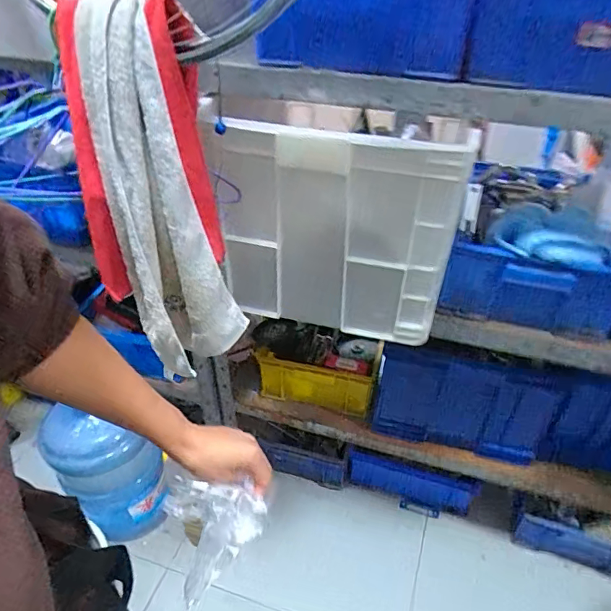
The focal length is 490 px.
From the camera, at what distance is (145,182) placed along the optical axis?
0.650 meters

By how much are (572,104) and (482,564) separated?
41.65 inches

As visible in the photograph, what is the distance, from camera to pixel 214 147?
27.53 inches

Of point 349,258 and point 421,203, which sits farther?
point 349,258

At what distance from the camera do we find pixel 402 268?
74.8cm

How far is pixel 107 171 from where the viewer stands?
644mm

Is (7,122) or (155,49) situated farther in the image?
(7,122)

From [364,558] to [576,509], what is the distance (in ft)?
1.711

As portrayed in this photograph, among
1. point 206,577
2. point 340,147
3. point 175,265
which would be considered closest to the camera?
point 340,147

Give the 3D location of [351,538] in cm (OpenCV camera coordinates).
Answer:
(12.4, 62.4, 124.2)

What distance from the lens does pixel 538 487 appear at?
1.092m

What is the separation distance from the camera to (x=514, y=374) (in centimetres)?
92.7

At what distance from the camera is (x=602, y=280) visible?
779 millimetres

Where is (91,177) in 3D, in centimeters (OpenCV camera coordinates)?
(-27.6, -16.3, 64.9)

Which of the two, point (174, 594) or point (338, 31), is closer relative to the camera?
point (338, 31)

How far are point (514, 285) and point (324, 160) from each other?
39.8 cm

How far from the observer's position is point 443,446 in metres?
1.089

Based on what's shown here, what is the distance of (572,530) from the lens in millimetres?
1111

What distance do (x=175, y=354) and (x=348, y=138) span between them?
41.3 cm

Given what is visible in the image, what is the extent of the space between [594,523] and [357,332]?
0.787 metres

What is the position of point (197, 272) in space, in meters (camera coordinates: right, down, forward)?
(-0.158, -0.047, 0.719)

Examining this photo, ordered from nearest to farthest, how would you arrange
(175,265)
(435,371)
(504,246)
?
(175,265)
(504,246)
(435,371)

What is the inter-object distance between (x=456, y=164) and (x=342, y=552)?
1.004 metres
